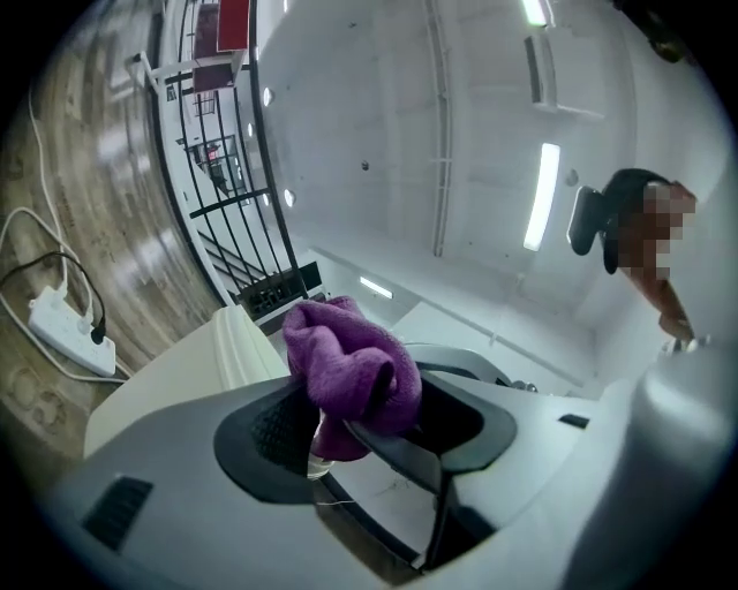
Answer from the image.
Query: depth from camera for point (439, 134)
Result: It's 2.06 m away.
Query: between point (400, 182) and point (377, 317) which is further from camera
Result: That's point (377, 317).
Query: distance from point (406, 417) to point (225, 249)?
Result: About 3.38 m.
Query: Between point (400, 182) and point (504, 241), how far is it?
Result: The distance is about 2.15 m.
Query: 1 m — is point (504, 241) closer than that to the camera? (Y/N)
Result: N
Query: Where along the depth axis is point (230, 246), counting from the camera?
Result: 2.41 m from the camera.
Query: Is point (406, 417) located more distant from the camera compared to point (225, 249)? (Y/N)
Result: N
